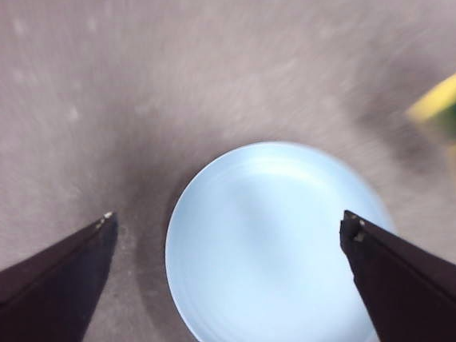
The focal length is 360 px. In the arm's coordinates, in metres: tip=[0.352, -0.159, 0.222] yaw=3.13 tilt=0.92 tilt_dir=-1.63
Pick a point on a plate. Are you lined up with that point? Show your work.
Plate: pixel (258, 268)
Spot straight below the gripper: (215, 311)
Gap right in the picture ≈ 0.037 m
Gap up in the picture ≈ 0.035 m
Picture right, in the arm's axes = (cos(yaw), sin(yaw)) = (cos(3.13), sin(3.13)) = (-1.000, 0.012)
Picture up, in the arm's axes = (-sin(yaw), cos(yaw)) = (-0.012, -1.000)
Move = gap right * picture right + gap up * picture up = 0.037 * (-1.000, 0.012) + 0.035 * (-0.012, -1.000) = (-0.037, -0.035) m
New position = tip + move = (0.352, -0.159) + (-0.037, -0.035) = (0.315, -0.194) m
Distance to move = sqrt((-0.037)^2 + (-0.035)^2) = 0.051 m
Lined up (within 0.02 m)? 0.051 >= 0.02, so no
